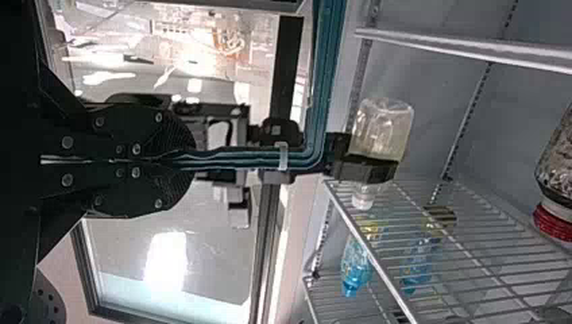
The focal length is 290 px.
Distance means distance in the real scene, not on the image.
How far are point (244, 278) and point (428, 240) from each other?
491 mm

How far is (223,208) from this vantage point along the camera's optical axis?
0.693 meters

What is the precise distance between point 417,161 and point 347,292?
32.0 cm

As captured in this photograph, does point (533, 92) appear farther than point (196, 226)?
No

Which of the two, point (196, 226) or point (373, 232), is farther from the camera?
point (196, 226)

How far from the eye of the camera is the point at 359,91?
54.2cm

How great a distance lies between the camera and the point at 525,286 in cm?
52.6

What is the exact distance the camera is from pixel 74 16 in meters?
0.509

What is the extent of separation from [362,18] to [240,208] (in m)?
0.378

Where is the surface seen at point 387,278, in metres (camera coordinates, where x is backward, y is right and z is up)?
(-0.370, 0.129, -0.150)

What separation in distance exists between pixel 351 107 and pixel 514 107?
329 millimetres

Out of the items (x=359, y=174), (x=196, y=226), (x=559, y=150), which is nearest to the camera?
(x=559, y=150)

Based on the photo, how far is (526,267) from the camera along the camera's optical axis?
20.70 inches

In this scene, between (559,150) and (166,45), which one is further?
(166,45)

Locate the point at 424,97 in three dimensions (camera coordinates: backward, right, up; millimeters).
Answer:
(-581, 276, 126)

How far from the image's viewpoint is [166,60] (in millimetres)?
540

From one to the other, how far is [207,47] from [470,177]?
63.0cm

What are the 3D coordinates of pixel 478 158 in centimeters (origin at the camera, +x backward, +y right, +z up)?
(-64.6, 42.8, 0.5)

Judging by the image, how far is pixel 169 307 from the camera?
85.1 cm

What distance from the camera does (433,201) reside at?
711 millimetres

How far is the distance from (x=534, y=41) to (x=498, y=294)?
1.587 feet

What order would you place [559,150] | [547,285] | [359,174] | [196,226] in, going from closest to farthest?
[559,150], [359,174], [547,285], [196,226]

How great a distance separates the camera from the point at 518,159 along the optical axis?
0.565m
